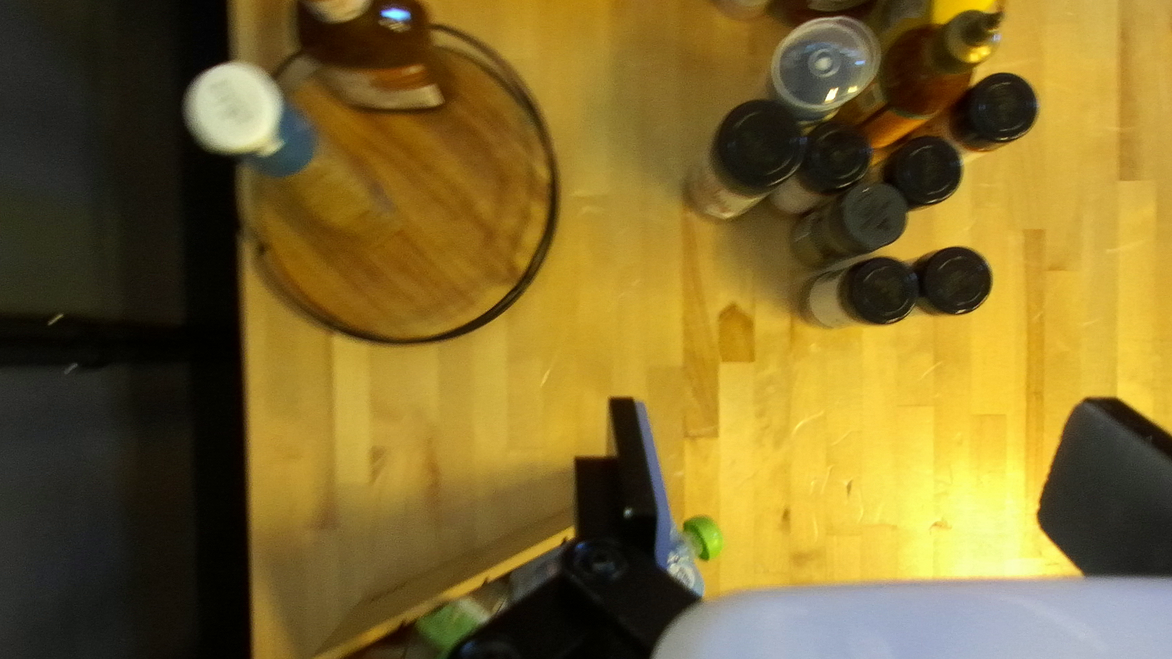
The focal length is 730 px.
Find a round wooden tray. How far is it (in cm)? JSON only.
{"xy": [455, 157], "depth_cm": 55.7}
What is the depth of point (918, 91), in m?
0.461
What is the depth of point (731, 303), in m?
0.581
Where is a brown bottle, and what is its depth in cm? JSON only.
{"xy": [362, 22], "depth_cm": 41.2}
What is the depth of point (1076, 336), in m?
0.571
